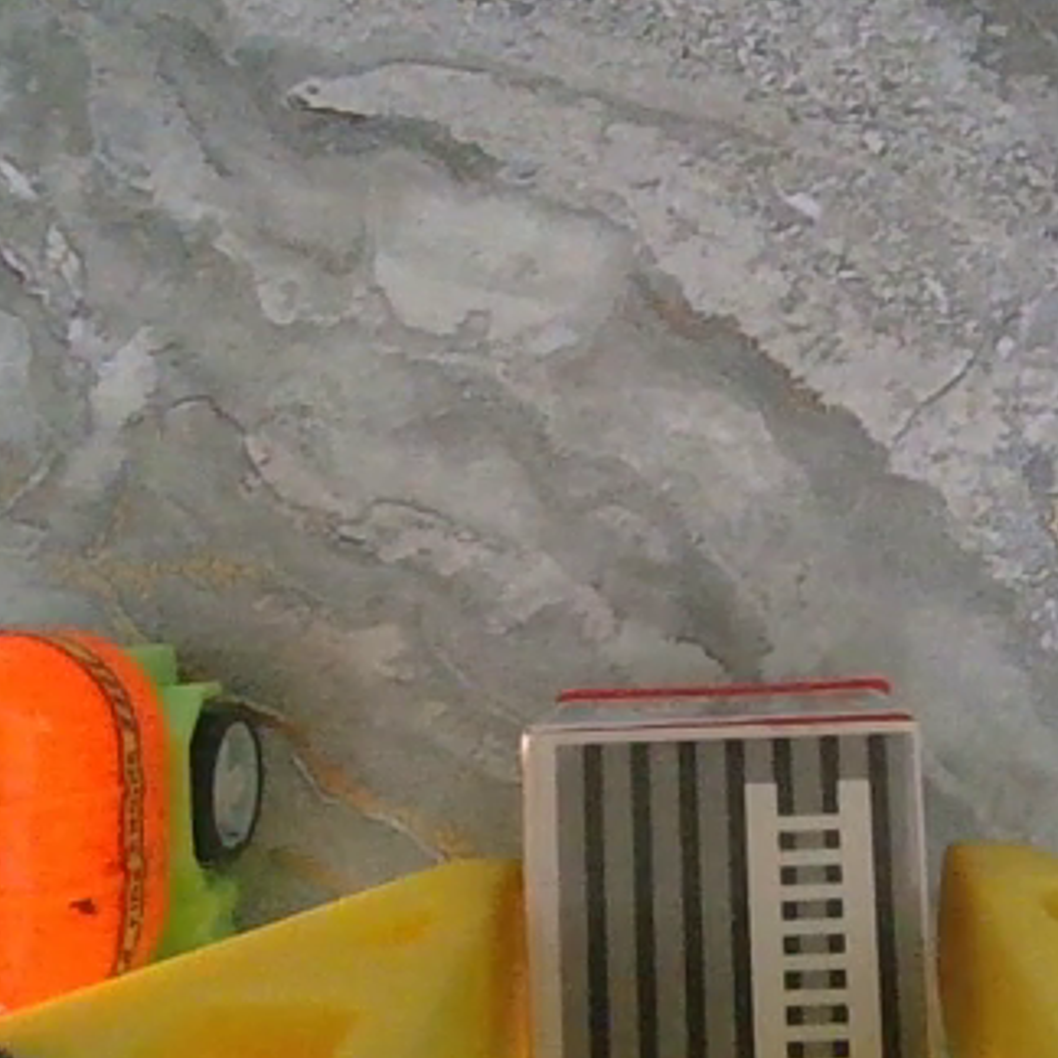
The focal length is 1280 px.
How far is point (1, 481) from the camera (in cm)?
12.2
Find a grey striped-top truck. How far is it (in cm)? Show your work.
Location: (726, 968)
Opposite edges: (526, 949), (931, 934)
Size in pixels = √((931 - 526)² + (949 - 934)²) = 405 px
Real size ≈ 2.6 cm
Depth = focal length × real size / size in pixels = 1280 × 2.6 / 405 = 8.2 cm
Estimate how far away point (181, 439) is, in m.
0.122
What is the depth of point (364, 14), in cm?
12.8
